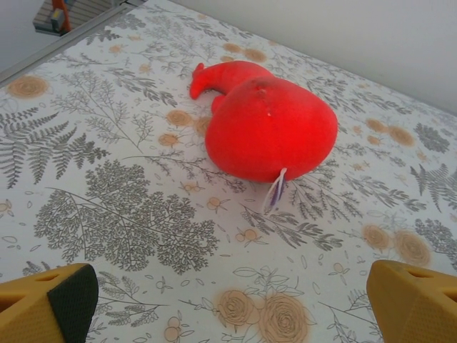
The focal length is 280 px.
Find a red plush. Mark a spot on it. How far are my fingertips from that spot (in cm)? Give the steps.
Where the fingertips would meet: at (231, 276), depth ≈ 9.3 cm
Red plush: at (268, 126), depth ≈ 23.6 cm
Ahead = object depth - fingertip depth = 23.6 - 9.3 = 14.3 cm
Right of the fingertips ≈ 3.5 cm
Down from the fingertips ≈ -7.2 cm
Total distance = sqrt(ahead^2 + right^2 + down^2) = sqrt(14.3^2 + 3.5^2 + (-7.2)^2) = 16.4 cm
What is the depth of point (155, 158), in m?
0.300
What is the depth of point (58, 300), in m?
0.075
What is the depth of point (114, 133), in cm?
30.8
